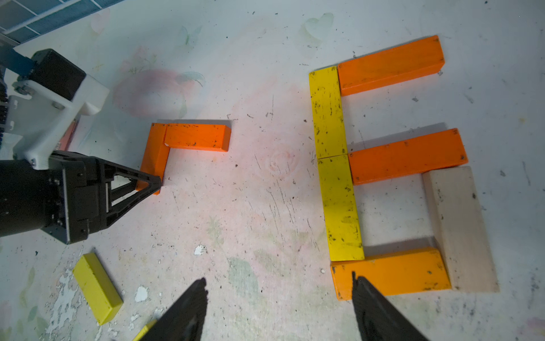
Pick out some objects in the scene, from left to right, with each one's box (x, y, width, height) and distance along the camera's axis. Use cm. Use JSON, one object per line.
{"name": "yellow wooden block", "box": [73, 253, 50, 72], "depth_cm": 25.1}
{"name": "yellow wooden block", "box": [309, 66, 38, 93], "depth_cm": 19.2}
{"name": "yellow wooden block", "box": [318, 155, 46, 106], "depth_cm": 17.7}
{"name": "beige wooden block", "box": [423, 167, 76, 125], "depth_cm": 15.5}

